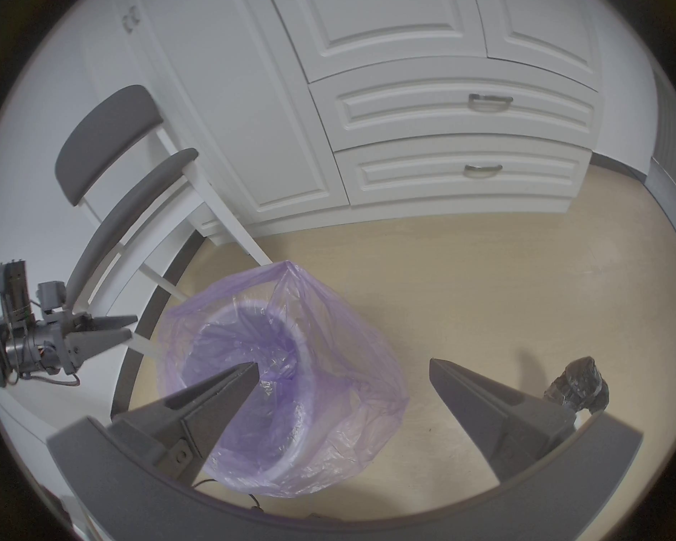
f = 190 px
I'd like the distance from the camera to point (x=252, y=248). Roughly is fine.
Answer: 38cm.
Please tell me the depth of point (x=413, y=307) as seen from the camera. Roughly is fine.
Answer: 41cm.
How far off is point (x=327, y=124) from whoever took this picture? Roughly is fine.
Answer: 38cm.
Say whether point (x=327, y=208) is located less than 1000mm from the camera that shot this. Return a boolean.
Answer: True
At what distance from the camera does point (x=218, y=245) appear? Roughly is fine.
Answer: 91cm.
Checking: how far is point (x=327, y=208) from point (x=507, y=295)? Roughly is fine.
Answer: 58cm.
